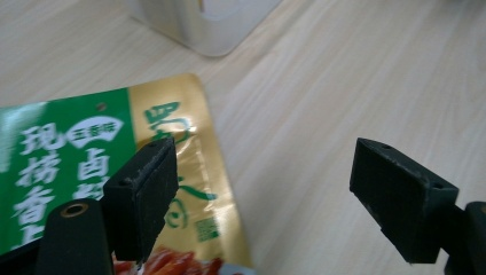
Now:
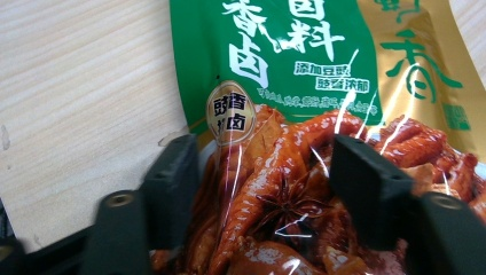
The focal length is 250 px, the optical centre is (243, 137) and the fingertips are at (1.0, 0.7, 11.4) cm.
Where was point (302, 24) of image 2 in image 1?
[85, 187]
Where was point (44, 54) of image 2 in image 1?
out of view
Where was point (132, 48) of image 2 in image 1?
out of view
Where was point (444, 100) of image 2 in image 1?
[199, 217]
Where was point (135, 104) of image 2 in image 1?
out of view
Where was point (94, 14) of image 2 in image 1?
out of view
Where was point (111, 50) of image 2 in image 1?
out of view
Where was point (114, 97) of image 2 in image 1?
out of view
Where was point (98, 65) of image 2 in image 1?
out of view
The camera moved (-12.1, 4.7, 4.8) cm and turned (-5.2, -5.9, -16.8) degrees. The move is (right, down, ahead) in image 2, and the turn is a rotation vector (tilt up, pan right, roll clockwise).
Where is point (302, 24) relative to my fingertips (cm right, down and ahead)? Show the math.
Same point in image 1: (85, 187)
Lens distortion: small
Corrected for the turn = (85, 187) rotated by (5.2, 5.9, 16.8) degrees = (116, 121)
Parallax in x = 116 - 302 = -186 px
Pixels from centre = 116 - 243 = -127 px
Depth = (focal length · move right - pixels from centre · move ahead) / parallax = (250 · (-12.1) - (-127) · 4.8) / (-186) = (-3025 - (-609.6)) / (-186) = -2415.4 / (-186) = 13.0 cm
Right of the camera = (x - centre x) · depth / focal length = (302 - 243) · 13.0 / 250 = 3.1 cm
Down from the camera = (y - centre y) · depth / focal length = (24 - 137) · 13.0 / 250 = -5.9 cm
Offset = (right, down, depth) - fingertips = (3.1, -5.9, 13.0) - (1.0, 0.7, 11.4) = (2.1, -6.6, 1.6) cm
Would the fingertips close on that exact spot? no
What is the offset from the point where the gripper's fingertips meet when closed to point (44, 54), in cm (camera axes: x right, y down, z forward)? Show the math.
Same point in image 1: out of view, so can't triangulate
Depth ≈ 13.1 cm
Right of the camera ≈ -10.6 cm
Down from the camera ≈ -4.4 cm
Offset = (right, down, depth) - fingertips = (-10.6, -4.4, 13.1) - (1.0, 0.7, 11.4) = (-11.6, -5.1, 1.7) cm
Would the fingertips close on that exact spot? no
